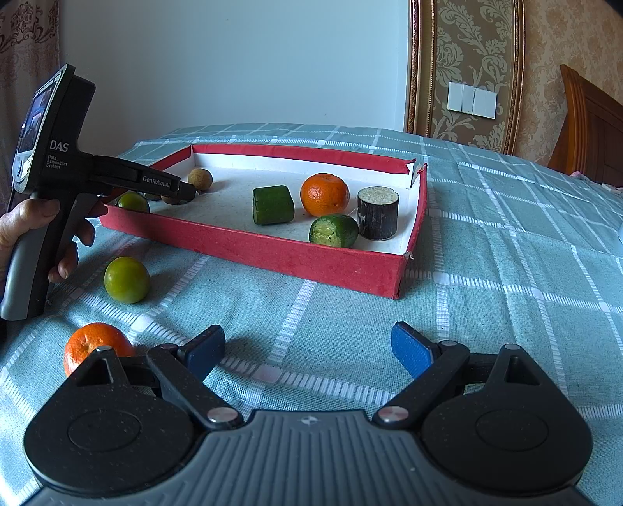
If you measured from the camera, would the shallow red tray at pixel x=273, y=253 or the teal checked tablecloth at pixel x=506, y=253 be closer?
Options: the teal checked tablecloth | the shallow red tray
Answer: the shallow red tray
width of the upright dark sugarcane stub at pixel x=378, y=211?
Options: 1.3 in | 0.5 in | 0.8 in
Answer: 1.3 in
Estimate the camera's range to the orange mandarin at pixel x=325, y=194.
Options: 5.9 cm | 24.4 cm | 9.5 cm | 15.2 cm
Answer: 24.4 cm
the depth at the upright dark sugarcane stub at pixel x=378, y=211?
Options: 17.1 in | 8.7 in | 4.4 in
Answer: 8.7 in
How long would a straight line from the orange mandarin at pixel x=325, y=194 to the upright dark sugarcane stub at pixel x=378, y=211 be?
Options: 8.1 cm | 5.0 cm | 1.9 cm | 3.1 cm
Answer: 5.0 cm
